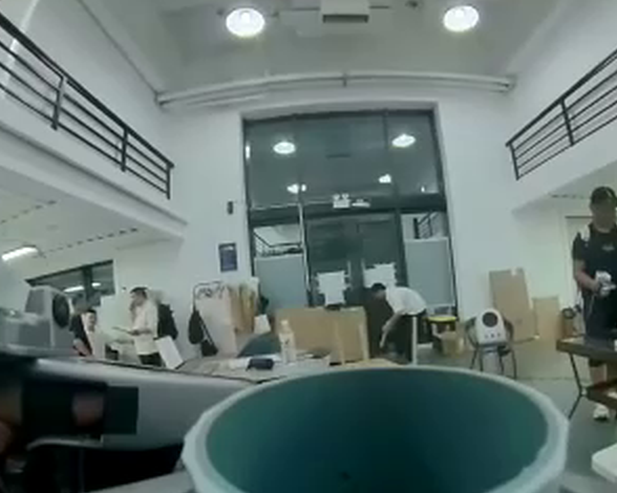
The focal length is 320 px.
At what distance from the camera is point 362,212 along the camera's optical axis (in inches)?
216.65

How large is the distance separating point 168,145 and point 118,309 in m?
2.86

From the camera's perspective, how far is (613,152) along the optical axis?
269.4cm

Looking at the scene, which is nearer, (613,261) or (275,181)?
(613,261)

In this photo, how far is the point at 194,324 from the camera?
478.4 cm

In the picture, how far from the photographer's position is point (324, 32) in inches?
184.68

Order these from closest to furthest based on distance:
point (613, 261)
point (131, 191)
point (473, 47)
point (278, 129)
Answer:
1. point (613, 261)
2. point (131, 191)
3. point (473, 47)
4. point (278, 129)

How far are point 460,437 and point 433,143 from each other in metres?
6.37

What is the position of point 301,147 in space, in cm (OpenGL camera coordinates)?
(-15.9, 176.8, -583.6)

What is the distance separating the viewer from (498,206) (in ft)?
16.50

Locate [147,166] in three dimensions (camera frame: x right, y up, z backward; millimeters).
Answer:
(-2455, 1261, -4886)

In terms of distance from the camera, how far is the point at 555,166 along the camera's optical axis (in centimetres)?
387.5

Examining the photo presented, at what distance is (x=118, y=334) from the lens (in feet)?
14.43

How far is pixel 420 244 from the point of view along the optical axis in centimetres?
534.1

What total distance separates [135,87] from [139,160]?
1.17 metres

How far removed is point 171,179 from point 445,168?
184.66 inches

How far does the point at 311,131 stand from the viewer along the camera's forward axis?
5.88 meters

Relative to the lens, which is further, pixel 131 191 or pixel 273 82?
pixel 273 82

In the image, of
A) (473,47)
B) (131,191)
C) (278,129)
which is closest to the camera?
(131,191)

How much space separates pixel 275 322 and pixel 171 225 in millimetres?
2219

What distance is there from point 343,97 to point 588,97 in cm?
385.4

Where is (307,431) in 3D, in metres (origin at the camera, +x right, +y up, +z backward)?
(-0.002, -0.050, -0.079)

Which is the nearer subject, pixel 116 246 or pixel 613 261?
pixel 613 261
